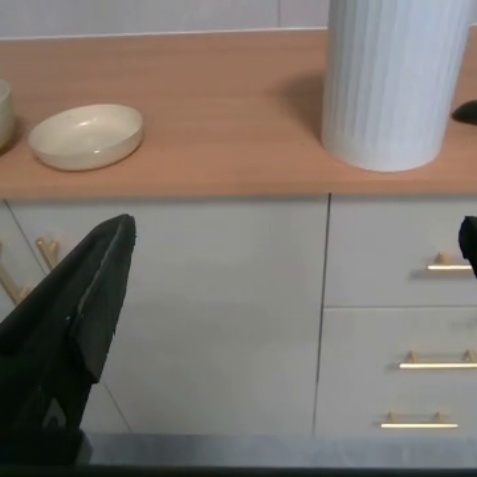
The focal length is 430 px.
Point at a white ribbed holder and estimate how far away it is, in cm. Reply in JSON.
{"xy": [398, 39], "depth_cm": 38.9}
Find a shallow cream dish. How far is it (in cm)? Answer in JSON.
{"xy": [89, 137], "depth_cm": 55.7}
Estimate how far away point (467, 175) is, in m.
0.475
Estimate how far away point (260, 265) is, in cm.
56.9
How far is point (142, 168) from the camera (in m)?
0.494
